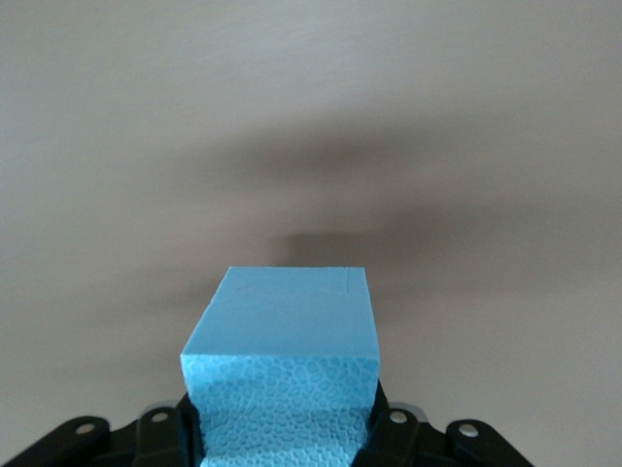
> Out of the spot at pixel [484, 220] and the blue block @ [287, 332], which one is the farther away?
the spot at pixel [484, 220]
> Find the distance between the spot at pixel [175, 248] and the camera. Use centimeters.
approximately 22.8 centimetres
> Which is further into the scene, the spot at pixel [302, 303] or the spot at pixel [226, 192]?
the spot at pixel [226, 192]
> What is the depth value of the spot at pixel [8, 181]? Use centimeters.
approximately 21.3 centimetres
